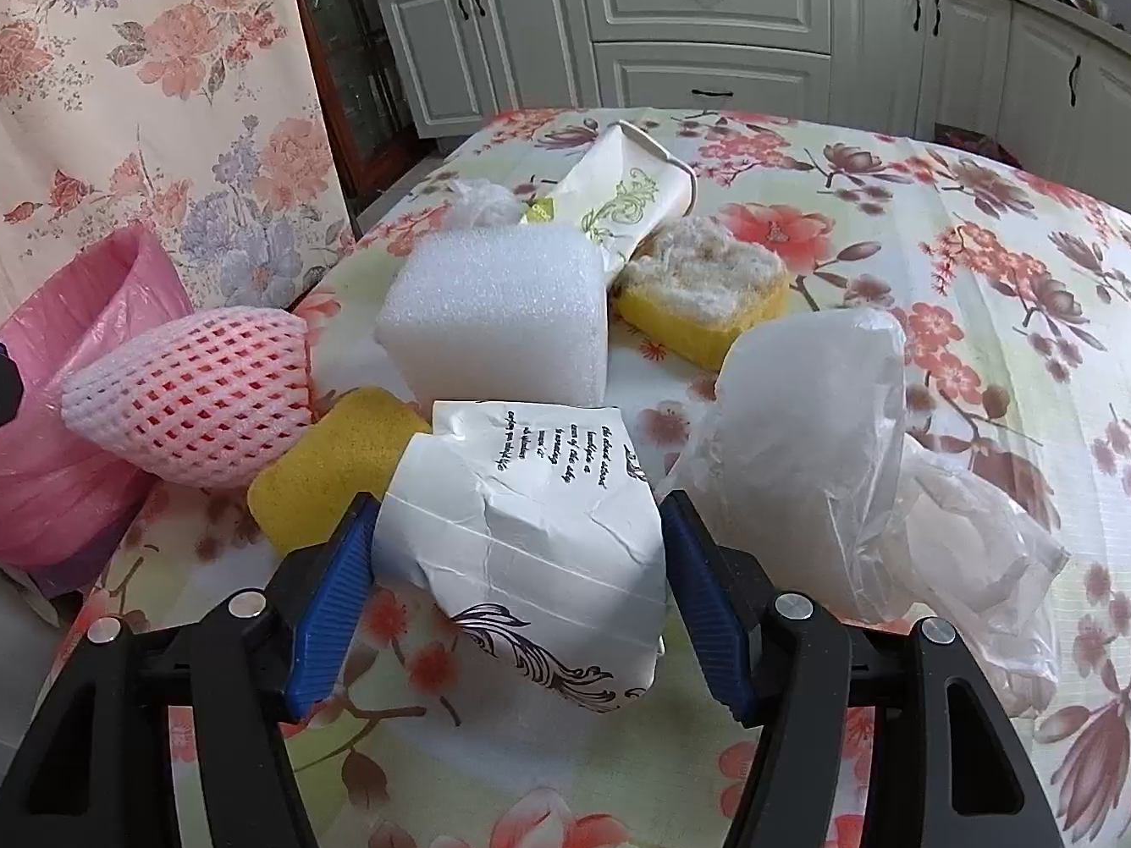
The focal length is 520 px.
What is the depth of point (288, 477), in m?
0.17
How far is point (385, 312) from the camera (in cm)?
16.7
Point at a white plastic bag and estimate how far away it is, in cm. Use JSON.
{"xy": [802, 470], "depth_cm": 10.5}
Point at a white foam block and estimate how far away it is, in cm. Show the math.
Pixel: (491, 313)
Edge pixels: (380, 315), (606, 315)
Apparent span = 606 − 380 = 226 px
Actual span ≈ 7.2 cm
Depth = focal length × actual span ÷ apparent span = 520 × 7.2 ÷ 226 = 16.6 cm
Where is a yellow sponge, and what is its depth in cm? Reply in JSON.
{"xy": [355, 447], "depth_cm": 16.8}
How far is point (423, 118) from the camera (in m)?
1.84
